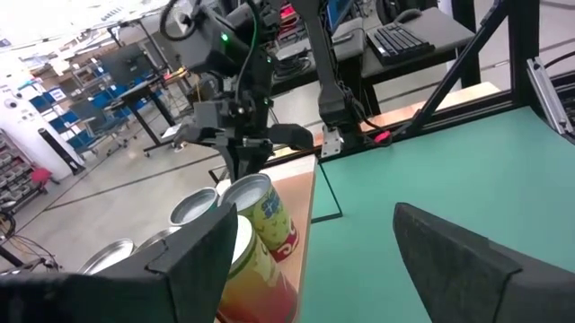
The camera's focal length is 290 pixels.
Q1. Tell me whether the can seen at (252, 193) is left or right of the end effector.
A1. left

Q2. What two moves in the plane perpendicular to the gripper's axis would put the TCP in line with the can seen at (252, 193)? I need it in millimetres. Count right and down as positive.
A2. -53, 87

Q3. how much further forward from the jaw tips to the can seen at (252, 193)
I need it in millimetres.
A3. 201

